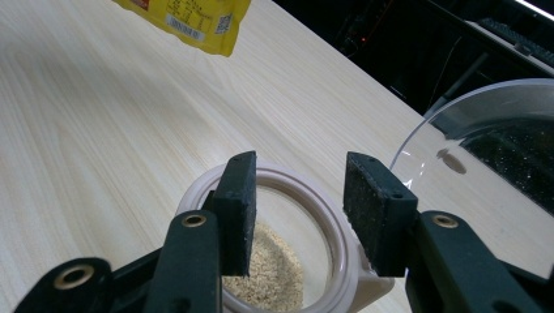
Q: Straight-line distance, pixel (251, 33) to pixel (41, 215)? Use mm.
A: Estimated: 418 millimeters.
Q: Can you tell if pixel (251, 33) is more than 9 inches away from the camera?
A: yes
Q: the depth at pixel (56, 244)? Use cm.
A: Around 17 centimeters.
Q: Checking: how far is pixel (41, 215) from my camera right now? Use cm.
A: Approximately 17 centimeters.
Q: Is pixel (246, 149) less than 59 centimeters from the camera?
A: yes
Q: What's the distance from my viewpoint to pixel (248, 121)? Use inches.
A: 12 inches from the camera.
